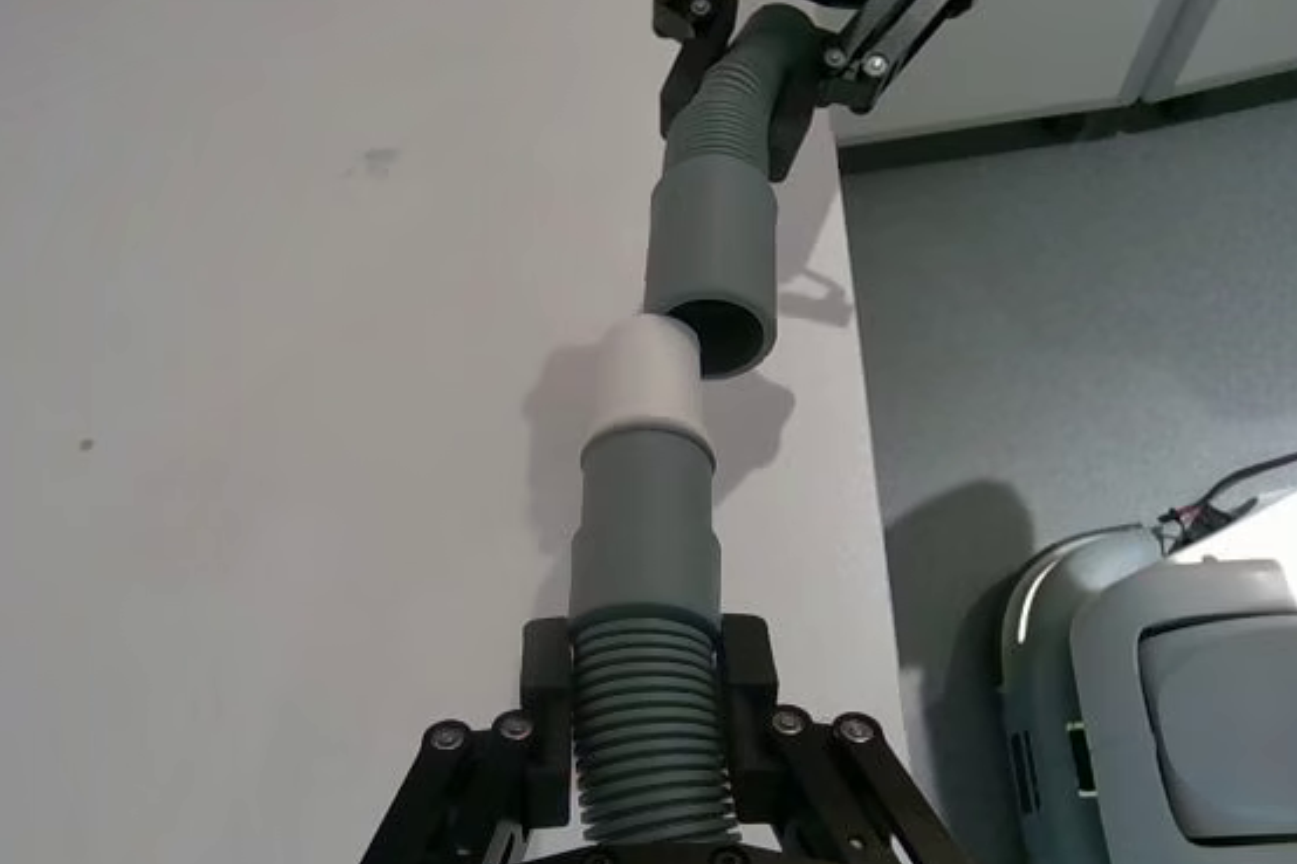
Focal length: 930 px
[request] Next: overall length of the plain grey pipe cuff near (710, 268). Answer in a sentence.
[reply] The estimate for the length of the plain grey pipe cuff near (710, 268) is 53 millimetres.
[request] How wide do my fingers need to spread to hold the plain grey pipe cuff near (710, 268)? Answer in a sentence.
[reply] The plain grey pipe cuff near (710, 268) has a width of 30 millimetres.
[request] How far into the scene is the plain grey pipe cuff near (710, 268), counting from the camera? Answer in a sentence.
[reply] The camera depth at the plain grey pipe cuff near (710, 268) is 210 millimetres.
